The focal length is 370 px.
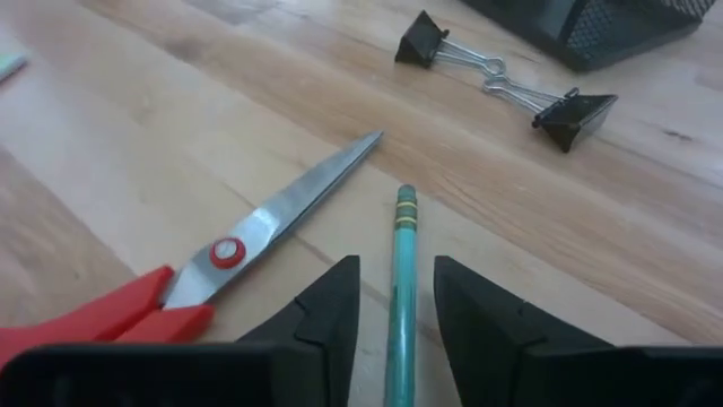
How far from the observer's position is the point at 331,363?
0.063 metres

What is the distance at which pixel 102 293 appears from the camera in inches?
4.57

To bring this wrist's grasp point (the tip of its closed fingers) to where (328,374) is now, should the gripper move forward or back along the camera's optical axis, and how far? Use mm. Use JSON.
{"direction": "back", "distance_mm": 48}

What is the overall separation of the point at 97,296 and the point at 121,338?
2.6 cm

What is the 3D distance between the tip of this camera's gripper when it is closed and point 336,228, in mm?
33

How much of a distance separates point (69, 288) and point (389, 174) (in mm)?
117

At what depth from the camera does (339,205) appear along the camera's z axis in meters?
0.139

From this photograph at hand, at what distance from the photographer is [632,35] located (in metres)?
0.205

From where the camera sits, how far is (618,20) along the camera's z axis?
20.3 centimetres

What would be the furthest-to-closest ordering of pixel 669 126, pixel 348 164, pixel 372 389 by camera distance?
pixel 669 126 → pixel 348 164 → pixel 372 389

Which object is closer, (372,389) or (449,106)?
(372,389)

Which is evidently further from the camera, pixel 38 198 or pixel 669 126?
pixel 669 126

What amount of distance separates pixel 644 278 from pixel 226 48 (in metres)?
0.223

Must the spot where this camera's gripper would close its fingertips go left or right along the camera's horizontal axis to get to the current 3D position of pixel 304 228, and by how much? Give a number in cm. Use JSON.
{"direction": "left", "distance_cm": 3.2}

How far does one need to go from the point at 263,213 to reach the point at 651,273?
13.6 centimetres

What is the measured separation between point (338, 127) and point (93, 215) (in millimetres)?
102

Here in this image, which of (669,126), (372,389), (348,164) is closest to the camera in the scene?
(372,389)

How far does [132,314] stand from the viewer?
4.07 inches

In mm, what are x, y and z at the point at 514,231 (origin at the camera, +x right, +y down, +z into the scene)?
(55, 9, 134)

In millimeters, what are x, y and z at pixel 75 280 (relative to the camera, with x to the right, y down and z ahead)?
(-94, 24, 118)

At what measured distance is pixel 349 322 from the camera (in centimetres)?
8.1

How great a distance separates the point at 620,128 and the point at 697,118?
0.138 ft

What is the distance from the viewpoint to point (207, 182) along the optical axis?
145 millimetres

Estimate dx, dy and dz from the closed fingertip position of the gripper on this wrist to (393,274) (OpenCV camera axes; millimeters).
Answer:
(-1, 3, 8)

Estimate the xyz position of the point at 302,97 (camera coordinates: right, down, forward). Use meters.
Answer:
(-0.030, -0.053, 0.180)

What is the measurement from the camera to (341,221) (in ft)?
0.443

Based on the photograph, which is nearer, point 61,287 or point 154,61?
point 61,287
